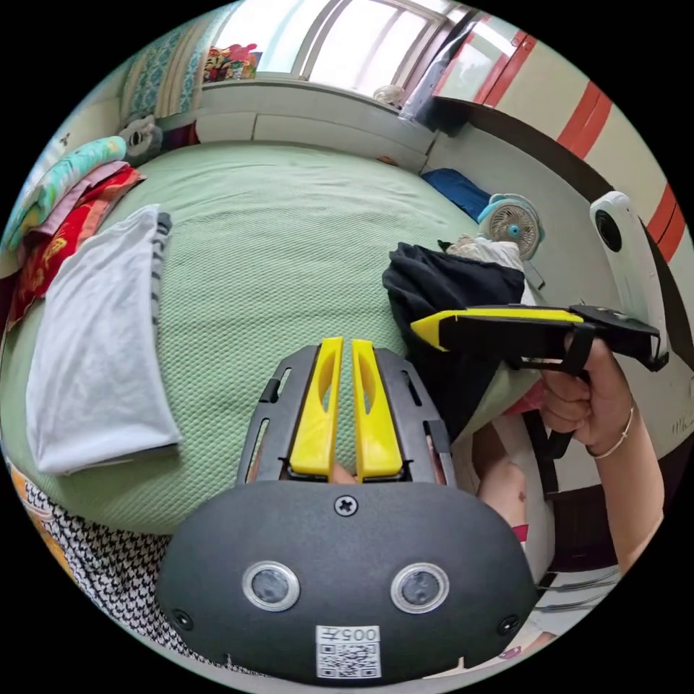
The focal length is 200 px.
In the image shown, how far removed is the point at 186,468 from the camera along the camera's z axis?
0.474 feet

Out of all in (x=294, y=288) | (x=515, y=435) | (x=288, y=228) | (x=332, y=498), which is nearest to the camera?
(x=332, y=498)

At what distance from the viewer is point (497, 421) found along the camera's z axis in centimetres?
88.2

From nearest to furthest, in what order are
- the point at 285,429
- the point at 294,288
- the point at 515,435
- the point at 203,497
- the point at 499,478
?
the point at 285,429
the point at 203,497
the point at 294,288
the point at 499,478
the point at 515,435

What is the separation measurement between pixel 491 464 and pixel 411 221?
0.747m

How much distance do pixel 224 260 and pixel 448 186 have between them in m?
1.335

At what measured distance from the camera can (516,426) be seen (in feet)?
3.034

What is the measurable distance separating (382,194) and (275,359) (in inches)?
26.50

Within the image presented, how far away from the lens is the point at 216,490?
15.1 centimetres

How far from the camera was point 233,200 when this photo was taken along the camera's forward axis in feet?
1.046

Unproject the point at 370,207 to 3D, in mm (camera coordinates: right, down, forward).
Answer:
(53, -383, 455)

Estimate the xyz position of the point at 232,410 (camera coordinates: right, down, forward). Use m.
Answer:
(-0.125, 0.062, 0.188)

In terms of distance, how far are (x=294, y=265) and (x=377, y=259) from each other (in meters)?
0.159

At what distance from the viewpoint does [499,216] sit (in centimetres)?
52.3

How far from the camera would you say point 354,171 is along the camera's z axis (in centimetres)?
65.7

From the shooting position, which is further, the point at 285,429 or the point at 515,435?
the point at 515,435

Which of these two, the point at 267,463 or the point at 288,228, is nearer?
the point at 267,463

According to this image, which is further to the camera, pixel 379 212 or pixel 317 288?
pixel 379 212

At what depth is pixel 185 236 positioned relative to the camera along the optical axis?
0.241 m

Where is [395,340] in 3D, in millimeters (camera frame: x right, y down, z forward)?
(64, -16, 280)

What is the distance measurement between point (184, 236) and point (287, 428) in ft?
1.254

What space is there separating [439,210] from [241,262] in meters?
0.829

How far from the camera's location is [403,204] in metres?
0.559
